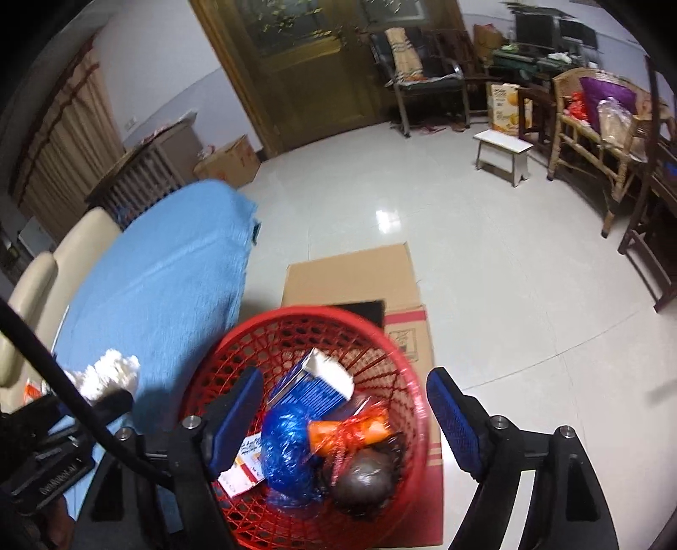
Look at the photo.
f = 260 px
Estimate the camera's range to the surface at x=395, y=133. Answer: 73.5 in
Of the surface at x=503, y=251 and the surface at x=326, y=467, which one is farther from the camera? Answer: the surface at x=503, y=251
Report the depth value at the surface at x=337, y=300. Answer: 16.4 in
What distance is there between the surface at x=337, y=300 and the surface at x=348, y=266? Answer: 2.7 in
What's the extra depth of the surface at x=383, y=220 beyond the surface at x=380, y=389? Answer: 36.8 in
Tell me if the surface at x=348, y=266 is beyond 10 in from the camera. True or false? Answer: true
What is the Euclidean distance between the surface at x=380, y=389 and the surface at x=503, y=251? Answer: 35.9 in
